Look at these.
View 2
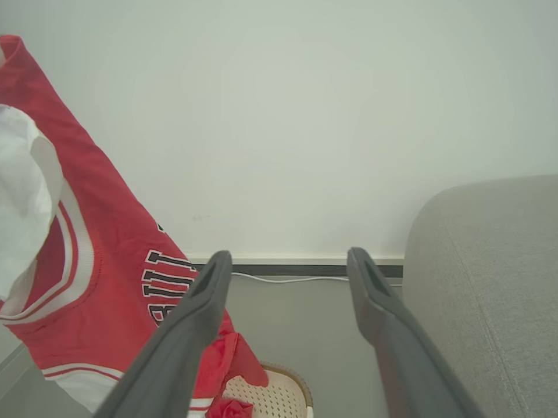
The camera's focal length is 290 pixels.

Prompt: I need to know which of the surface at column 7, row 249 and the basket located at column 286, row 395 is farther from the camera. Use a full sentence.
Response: Depth comparison of the surface at column 7, row 249 and the basket located at column 286, row 395: the farther is the basket located at column 286, row 395.

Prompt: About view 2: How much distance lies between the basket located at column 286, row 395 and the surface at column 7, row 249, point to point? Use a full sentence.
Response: As the crow flies, the basket located at column 286, row 395 to the surface at column 7, row 249 is 0.442 m.

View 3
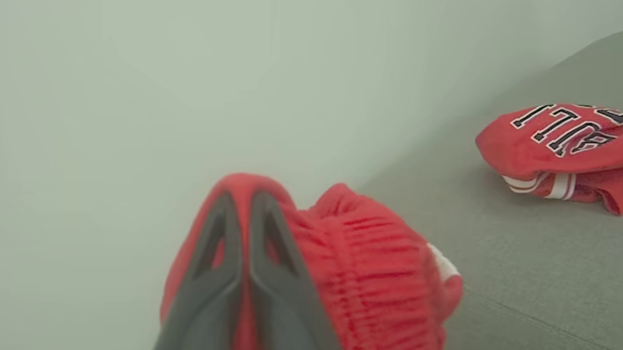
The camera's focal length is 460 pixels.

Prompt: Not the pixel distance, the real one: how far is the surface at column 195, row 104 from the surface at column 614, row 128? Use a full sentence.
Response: The vector from the surface at column 195, row 104 to the surface at column 614, row 128 has a length of 0.521 m.

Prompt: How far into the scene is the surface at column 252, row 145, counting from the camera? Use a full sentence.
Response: The distance from the camera to the surface at column 252, row 145 is 0.741 m.

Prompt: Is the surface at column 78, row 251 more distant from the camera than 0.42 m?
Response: yep

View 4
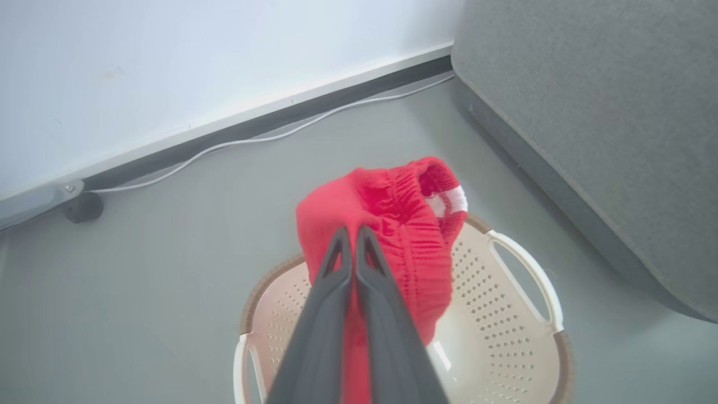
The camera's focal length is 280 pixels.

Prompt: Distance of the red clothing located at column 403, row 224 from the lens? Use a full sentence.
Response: From where the picture was taken, the red clothing located at column 403, row 224 is about 0.110 m away.

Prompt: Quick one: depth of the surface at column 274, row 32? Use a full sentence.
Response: The range from the camera to the surface at column 274, row 32 is 0.468 m.

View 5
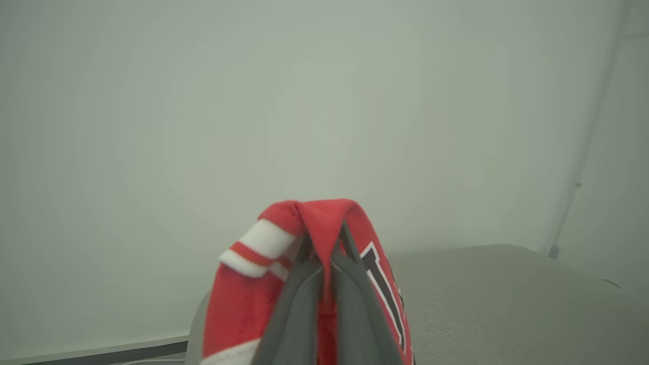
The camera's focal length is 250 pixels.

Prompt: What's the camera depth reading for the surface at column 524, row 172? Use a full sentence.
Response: The distance from the camera to the surface at column 524, row 172 is 0.914 m.

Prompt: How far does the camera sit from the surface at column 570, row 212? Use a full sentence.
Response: Measured from the camera, the surface at column 570, row 212 is 1.022 m away.

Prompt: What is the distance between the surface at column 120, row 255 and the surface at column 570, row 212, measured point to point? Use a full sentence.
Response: Taking depth into account, the surface at column 120, row 255 and the surface at column 570, row 212 are 1.627 m apart.

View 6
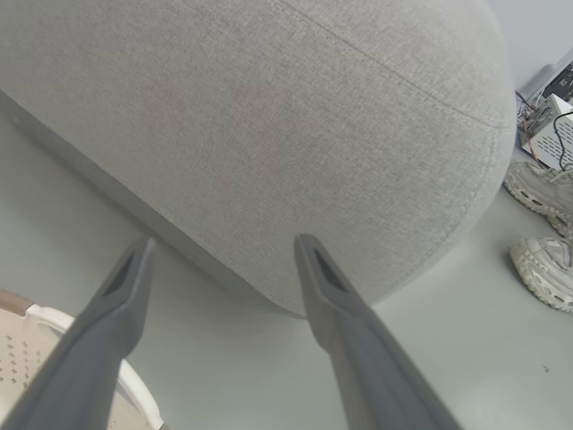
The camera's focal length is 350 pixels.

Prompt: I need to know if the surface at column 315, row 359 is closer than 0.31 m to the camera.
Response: nope

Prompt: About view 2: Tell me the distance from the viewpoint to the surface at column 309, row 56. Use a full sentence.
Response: The estimated depth of the surface at column 309, row 56 from the camera is 0.575 m.

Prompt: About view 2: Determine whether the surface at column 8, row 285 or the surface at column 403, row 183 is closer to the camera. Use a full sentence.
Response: Comparing the surface at column 8, row 285 and the surface at column 403, row 183, the smaller distance from the camera belongs to the surface at column 8, row 285.

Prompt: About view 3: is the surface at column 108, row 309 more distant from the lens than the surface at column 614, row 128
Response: yep

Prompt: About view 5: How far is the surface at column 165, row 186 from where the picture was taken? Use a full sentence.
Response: The estimated depth of the surface at column 165, row 186 from the camera is 0.618 m.

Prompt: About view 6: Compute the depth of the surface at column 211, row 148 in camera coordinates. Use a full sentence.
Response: Seen from the camera, the surface at column 211, row 148 lies at a depth of 0.272 m.

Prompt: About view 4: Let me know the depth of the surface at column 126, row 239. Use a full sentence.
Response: The depth of the surface at column 126, row 239 is 0.508 m.

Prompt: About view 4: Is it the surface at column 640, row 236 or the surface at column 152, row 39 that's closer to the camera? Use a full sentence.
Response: Comparing the surface at column 640, row 236 and the surface at column 152, row 39, the smaller distance from the camera belongs to the surface at column 640, row 236.

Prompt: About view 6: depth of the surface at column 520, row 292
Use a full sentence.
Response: The surface at column 520, row 292 sits 0.726 m from the camera.

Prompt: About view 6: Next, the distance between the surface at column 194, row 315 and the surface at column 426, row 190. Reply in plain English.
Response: Straight-line distance, the surface at column 194, row 315 to the surface at column 426, row 190: 0.298 m.

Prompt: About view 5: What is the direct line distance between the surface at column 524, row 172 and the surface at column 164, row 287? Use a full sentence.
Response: A straight line from the surface at column 524, row 172 to the surface at column 164, row 287 would be 1.266 m long.

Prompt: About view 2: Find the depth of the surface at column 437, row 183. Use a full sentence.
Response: Seen from the camera, the surface at column 437, row 183 lies at a depth of 0.643 m.

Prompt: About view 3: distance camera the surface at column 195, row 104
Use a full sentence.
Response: Along the camera's viewing axis, the surface at column 195, row 104 is 0.654 m out.

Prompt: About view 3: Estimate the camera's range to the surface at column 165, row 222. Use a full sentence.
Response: In camera coordinates, the surface at column 165, row 222 has a depth of 0.665 m.

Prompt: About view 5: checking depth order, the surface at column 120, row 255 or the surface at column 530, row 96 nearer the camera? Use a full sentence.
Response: Of the surface at column 120, row 255 and the surface at column 530, row 96, the one in front from the camera's view is the surface at column 120, row 255.

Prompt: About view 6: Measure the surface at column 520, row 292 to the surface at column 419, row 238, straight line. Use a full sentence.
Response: The segment joining the surface at column 520, row 292 and the surface at column 419, row 238 has a length of 0.592 m.

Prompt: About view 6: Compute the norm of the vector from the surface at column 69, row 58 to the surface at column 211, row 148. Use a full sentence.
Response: The vector from the surface at column 69, row 58 to the surface at column 211, row 148 has a length of 0.157 m.

